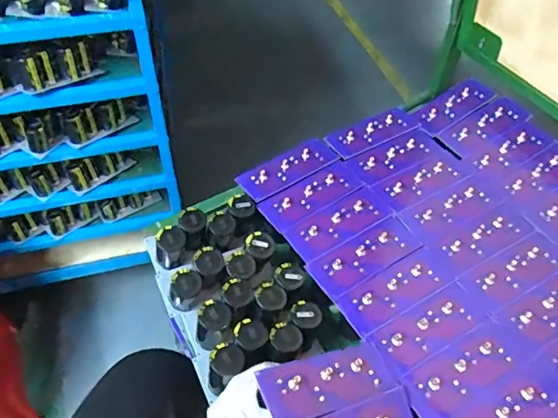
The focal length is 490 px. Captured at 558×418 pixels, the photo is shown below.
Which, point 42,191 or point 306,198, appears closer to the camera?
point 306,198

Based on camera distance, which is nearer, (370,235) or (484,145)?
(370,235)

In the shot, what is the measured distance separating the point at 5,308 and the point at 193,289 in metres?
0.84

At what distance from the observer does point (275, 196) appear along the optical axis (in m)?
0.63

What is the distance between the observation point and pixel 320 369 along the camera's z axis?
18.23 inches

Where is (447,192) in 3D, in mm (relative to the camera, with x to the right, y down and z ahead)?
(220, -21, 647)

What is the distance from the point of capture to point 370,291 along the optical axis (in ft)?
1.80

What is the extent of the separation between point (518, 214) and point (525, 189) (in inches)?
1.89

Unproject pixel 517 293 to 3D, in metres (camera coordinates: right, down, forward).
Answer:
(0.268, 0.095, 0.554)

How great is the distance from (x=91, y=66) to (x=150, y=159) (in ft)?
0.75

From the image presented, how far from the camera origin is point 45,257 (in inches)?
45.92

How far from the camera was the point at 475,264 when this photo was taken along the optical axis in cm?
57.6

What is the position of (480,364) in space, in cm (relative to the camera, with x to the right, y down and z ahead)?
(20.4, 15.7, 49.9)

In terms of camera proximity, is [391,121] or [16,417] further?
[16,417]

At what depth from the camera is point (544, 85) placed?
26.26 inches

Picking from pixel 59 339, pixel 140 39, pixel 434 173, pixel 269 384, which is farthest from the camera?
pixel 59 339

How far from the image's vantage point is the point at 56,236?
1.08 m

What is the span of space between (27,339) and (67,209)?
1.200 feet

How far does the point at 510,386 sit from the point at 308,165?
0.35 metres

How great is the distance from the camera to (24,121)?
87.8cm

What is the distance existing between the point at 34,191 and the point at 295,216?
62.6 cm

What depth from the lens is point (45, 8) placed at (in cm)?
77.6

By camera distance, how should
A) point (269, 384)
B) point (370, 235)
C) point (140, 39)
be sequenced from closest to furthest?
point (269, 384), point (370, 235), point (140, 39)
